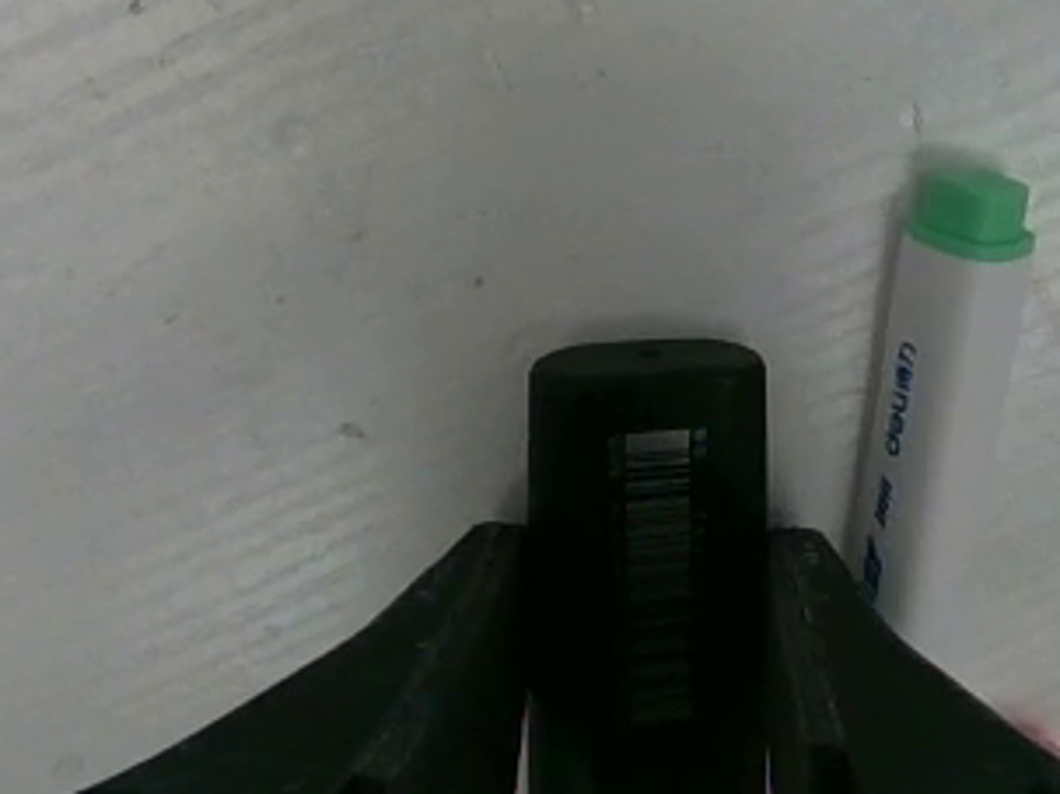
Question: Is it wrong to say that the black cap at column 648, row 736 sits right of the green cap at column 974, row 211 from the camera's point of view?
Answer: Yes

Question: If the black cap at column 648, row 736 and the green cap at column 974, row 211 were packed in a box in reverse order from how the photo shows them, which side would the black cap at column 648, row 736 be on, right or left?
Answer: Right

